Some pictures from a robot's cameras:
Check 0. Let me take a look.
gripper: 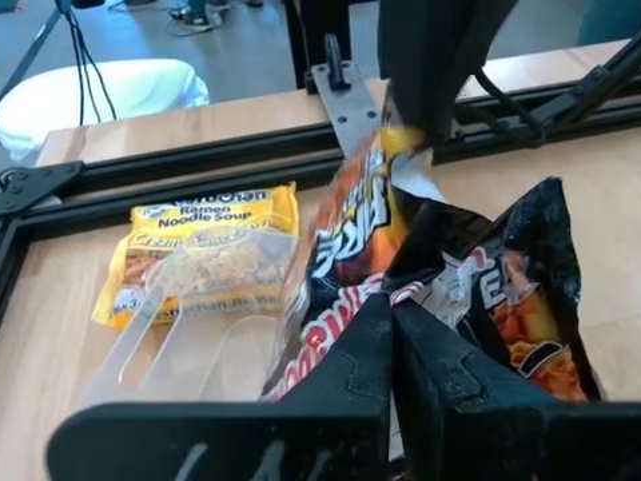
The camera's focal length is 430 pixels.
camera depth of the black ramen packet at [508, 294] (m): 0.174
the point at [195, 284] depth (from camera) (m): 0.287
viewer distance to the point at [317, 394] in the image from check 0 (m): 0.060
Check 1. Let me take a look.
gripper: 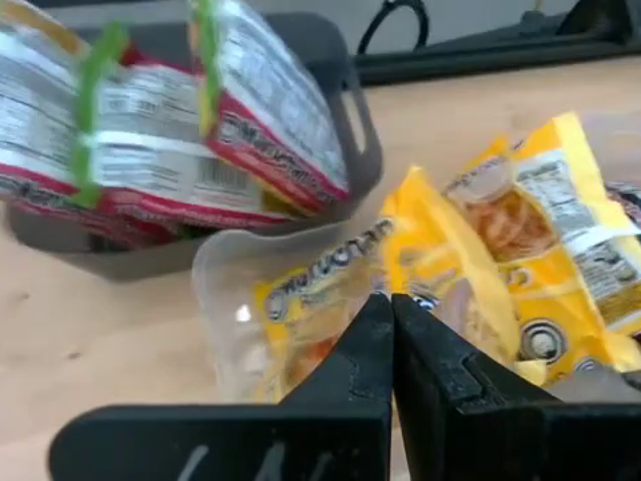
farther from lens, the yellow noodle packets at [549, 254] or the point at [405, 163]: point at [405, 163]
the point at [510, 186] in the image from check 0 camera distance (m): 0.370
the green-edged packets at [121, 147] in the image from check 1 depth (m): 0.235
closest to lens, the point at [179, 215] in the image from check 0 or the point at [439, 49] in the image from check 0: point at [439, 49] in the image from check 0
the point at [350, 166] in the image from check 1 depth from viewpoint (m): 0.282
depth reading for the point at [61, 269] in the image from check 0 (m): 0.356
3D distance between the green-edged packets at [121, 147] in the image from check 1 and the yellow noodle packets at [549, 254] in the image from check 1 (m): 0.220
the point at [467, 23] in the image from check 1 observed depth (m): 1.577
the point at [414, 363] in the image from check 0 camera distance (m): 0.076
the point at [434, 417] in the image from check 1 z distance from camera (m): 0.066
